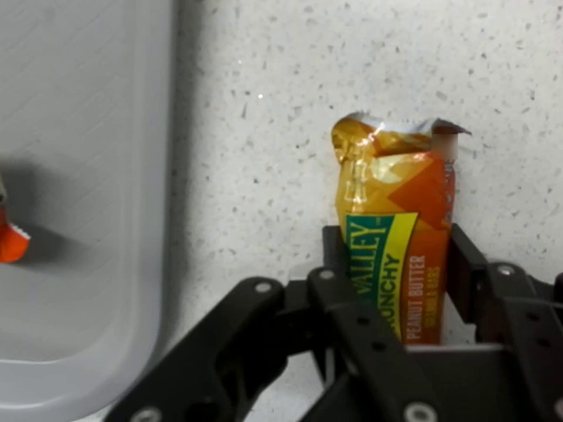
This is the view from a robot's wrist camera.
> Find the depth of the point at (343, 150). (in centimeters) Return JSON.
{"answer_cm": 14.5}
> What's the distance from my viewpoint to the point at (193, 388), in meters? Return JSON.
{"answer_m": 0.084}
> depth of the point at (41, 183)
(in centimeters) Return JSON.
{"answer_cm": 16.7}
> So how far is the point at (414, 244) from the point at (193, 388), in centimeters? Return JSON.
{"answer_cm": 8.9}
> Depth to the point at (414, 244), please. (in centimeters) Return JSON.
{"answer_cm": 14.3}
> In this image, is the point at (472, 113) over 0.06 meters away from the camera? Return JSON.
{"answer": true}
